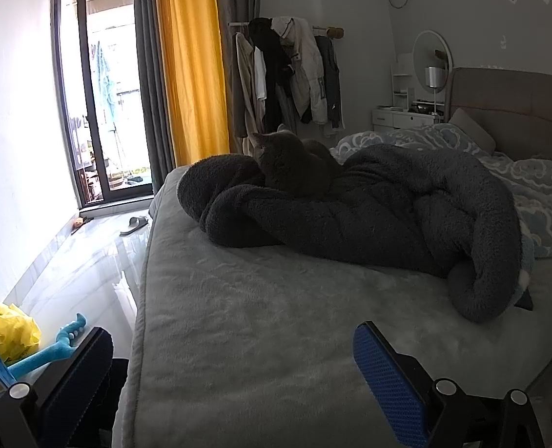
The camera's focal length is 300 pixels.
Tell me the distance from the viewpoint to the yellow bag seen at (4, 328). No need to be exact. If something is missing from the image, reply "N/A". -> 27 inches.
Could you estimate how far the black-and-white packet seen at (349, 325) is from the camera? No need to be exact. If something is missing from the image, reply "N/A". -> N/A
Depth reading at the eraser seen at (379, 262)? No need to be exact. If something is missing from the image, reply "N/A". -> N/A
